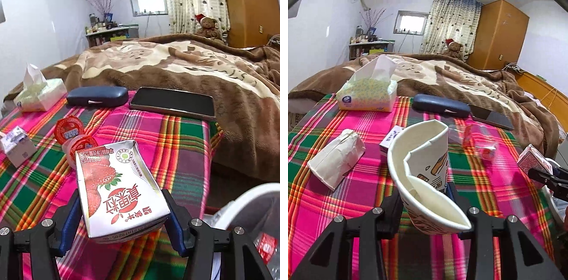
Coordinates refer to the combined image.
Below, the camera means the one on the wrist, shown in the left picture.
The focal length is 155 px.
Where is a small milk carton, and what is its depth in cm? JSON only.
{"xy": [17, 146], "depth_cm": 21.0}
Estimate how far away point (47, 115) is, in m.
0.331
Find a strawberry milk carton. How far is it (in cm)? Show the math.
Pixel: (118, 183)
Edge pixels: (80, 201), (156, 182)
Size in the image = √((156 − 80)² + (201 − 182)²) = 78 px
Real size ≈ 5.1 cm
Distance from the camera = focal length × real size ÷ size in the image = 155 × 5.1 ÷ 78 = 10.1 cm
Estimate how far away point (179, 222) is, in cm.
7.6
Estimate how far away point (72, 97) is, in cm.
31.9
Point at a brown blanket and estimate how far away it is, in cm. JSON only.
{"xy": [223, 71], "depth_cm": 50.5}
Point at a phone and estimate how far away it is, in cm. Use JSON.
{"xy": [173, 102], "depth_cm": 25.6}
